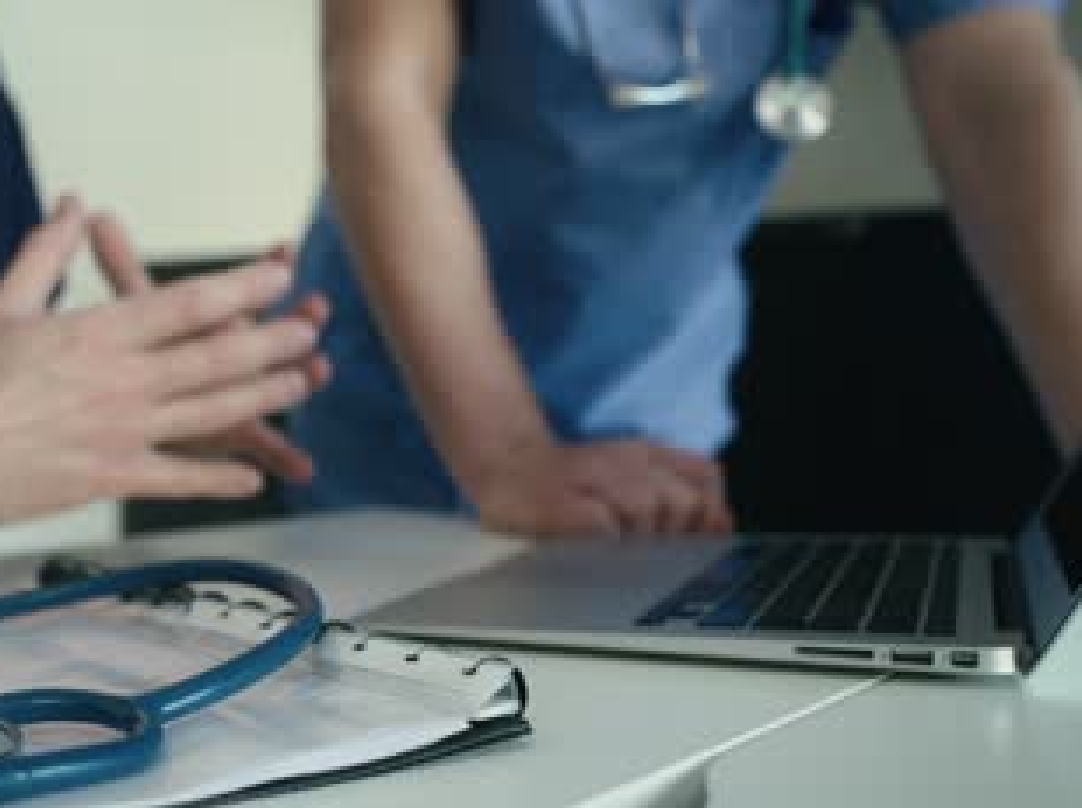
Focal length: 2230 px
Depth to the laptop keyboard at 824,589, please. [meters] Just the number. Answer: 0.999
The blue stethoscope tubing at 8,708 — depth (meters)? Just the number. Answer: 0.763
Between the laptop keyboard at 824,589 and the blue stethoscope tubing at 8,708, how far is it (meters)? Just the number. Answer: 0.411
